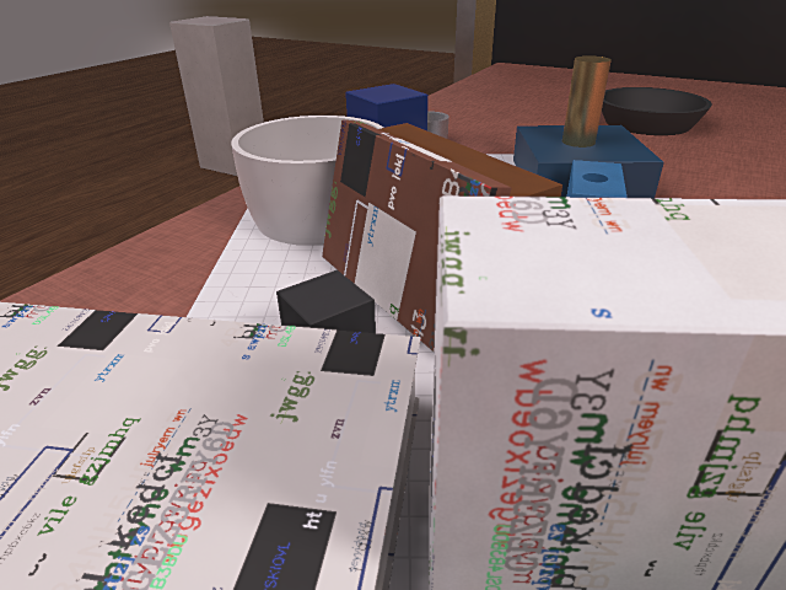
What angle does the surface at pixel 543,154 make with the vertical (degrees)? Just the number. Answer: 89
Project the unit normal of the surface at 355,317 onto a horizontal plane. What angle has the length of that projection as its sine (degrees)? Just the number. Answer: 90
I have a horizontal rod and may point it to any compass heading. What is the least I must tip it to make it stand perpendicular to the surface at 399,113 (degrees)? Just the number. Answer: 0
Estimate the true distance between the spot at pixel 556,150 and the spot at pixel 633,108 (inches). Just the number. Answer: 11
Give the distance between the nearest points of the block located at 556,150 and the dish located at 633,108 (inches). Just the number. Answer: 3
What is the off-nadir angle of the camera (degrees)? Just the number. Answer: 57
